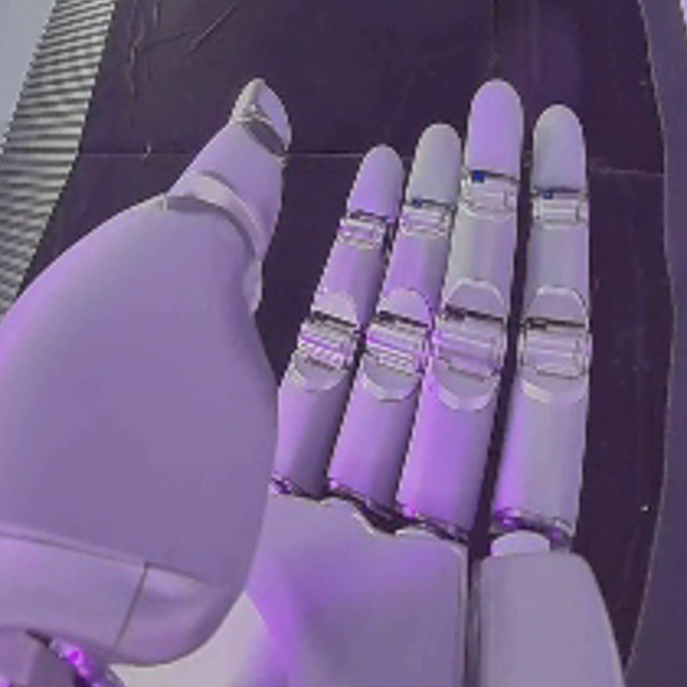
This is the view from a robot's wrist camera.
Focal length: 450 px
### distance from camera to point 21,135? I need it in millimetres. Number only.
1185

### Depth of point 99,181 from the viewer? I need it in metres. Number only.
0.977

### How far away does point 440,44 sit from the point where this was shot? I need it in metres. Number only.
0.720

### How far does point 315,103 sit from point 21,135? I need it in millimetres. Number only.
1149

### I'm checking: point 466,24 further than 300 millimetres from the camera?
Yes.

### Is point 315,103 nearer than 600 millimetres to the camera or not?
No.

